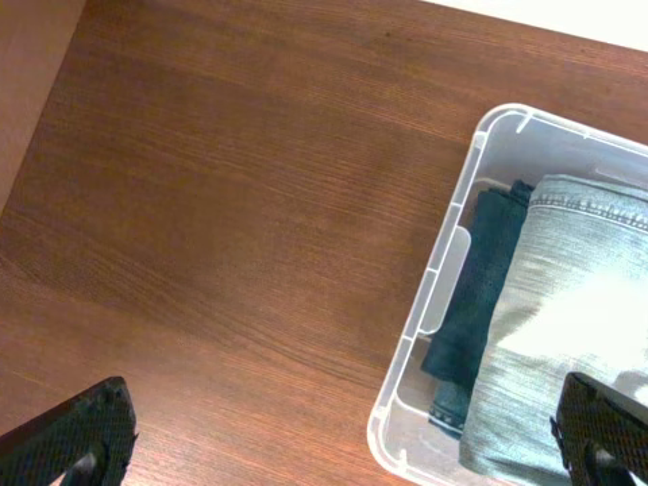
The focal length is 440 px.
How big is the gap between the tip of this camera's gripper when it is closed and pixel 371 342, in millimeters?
353

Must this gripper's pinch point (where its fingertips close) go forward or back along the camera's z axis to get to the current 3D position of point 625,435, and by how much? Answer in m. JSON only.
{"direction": "back", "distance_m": 0.025}

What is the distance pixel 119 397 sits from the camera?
0.093 m

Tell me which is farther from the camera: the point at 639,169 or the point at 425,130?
the point at 425,130

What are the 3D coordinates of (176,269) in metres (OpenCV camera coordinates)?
(-0.158, 0.028, 0.480)

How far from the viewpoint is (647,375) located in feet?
0.998

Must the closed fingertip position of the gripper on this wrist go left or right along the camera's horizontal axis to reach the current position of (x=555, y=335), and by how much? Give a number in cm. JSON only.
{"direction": "right", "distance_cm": 16.9}

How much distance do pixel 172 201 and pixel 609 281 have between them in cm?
42.7

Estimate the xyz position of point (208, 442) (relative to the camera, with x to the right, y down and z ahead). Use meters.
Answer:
(-0.117, 0.202, 0.449)

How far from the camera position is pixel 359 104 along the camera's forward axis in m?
0.477

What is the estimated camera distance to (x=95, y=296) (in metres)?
0.489

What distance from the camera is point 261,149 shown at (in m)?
0.486

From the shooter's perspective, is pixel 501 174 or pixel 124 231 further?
pixel 124 231

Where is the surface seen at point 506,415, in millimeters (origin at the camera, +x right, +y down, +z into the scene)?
(133, 125, 310)

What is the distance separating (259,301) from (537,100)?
36.2cm

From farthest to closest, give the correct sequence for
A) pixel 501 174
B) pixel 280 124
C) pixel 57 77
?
pixel 57 77, pixel 280 124, pixel 501 174

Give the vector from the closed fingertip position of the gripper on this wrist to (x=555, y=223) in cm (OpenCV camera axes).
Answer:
(17.8, -4.9, 24.0)

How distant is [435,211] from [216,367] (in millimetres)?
278

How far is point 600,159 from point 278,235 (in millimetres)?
303

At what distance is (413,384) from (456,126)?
0.883 ft

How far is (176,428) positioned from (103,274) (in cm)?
18.3

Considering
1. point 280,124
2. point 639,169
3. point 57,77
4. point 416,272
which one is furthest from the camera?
point 57,77

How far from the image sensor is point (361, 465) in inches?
16.72

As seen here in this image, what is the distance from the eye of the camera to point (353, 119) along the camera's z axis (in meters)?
0.476

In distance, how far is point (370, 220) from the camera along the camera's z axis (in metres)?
0.457

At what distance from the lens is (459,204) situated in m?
0.314
